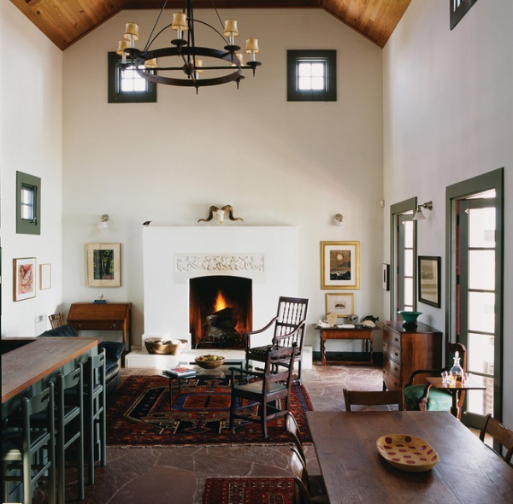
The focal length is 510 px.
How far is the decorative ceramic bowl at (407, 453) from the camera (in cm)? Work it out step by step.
Edges: (376, 441), (437, 462)
Real size ≈ 38.0 cm
Size in the image = √((437 - 376)² + (462 - 441)²) = 65 px
Depth = focal length × real size / size in the image = 510 × 38.0 / 65 = 298.2 cm
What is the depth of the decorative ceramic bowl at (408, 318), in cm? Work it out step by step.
Edges: (398, 312), (422, 314)
Real size ≈ 29.6 cm
Size in the image = √((422 - 398)² + (314 - 312)²) = 24 px
Depth = focal length × real size / size in the image = 510 × 29.6 / 24 = 629.0 cm
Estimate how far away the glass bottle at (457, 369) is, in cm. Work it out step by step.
Edges: (456, 351), (456, 383)
Real size ≈ 31.0 cm
Size in the image = 383 - 351 = 32 px
Depth = focal length × real size / size in the image = 510 × 31.0 / 32 = 494.1 cm
